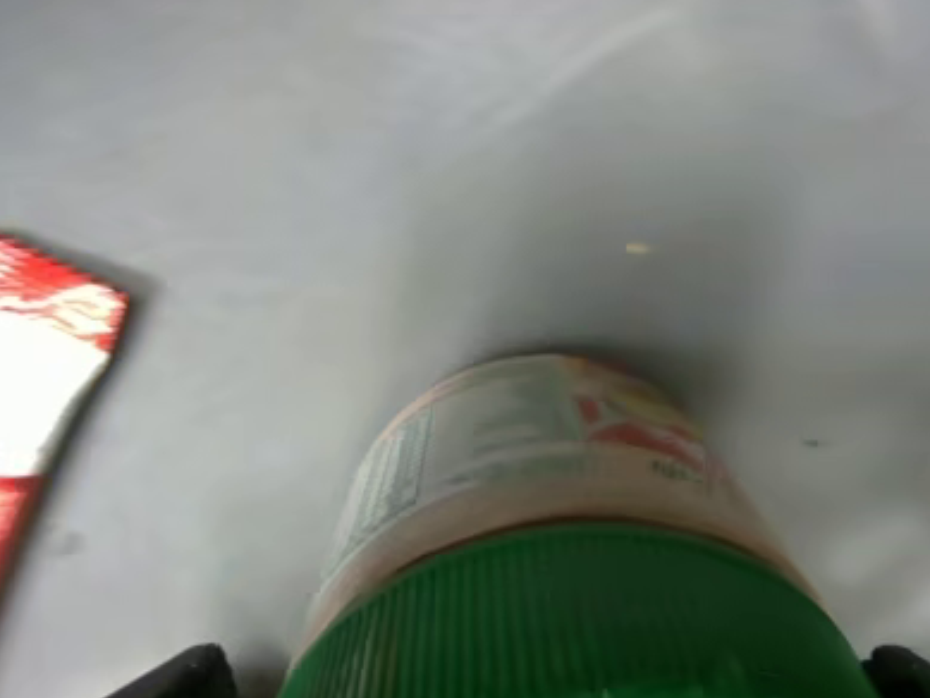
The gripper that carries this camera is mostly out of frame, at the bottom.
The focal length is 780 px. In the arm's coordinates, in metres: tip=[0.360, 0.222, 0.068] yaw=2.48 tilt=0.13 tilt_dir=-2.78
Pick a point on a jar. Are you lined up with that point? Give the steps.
Jar: pixel (500, 460)
Where the gripper would land: (530, 499)
Error right in the image ≈ -0.005 m
Error up in the image ≈ 0.028 m
Image right, in the arm's axes = (cos(yaw), sin(yaw)) = (cos(2.48), sin(2.48)) = (-0.789, 0.614)
Image up, in the arm's axes = (-sin(yaw), cos(yaw)) = (-0.614, -0.789)
Move = error right * image right + error up * image up = -0.005 * (-0.789, 0.614) + 0.028 * (-0.614, -0.789) = (-0.013, -0.025) m
Target = tip + move = (0.360, 0.222) + (-0.013, -0.025) = (0.347, 0.197) m
Distance to move = sqrt((-0.013)^2 + (-0.025)^2) = 0.028 m
Lined up (within 0.02 m)? 0.028 >= 0.02, so no
